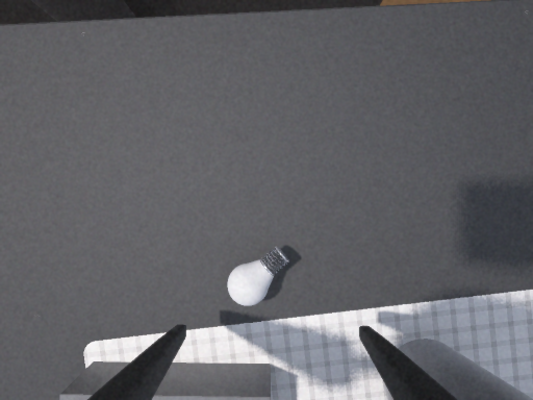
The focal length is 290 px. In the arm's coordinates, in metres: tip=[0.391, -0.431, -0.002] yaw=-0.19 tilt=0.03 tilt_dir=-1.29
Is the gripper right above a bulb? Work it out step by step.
Bulb: at (255, 277)
Going straight down, the gripper lands at: (271, 306)
Error right in the picture ≈ -0.009 m
Error up in the picture ≈ 0.024 m
Picture right, in the arm's axes = (cos(yaw), sin(yaw)) = (cos(-0.19), sin(-0.19)) = (0.982, -0.189)
Picture up, in the arm's axes = (-sin(yaw), cos(yaw)) = (0.189, 0.982)
Move = error right × picture right + error up × picture up = -0.009 × (0.982, -0.189) + 0.024 × (0.189, 0.982) = (-0.004, 0.025) m
Goal = tip + move = (0.391, -0.431) + (-0.004, 0.025) = (0.387, -0.406) m
Distance to move = √((-0.004)² + 0.025²) = 0.025 m
Lined up (within 0.02 m)? 0.025 ≥ 0.02, so no
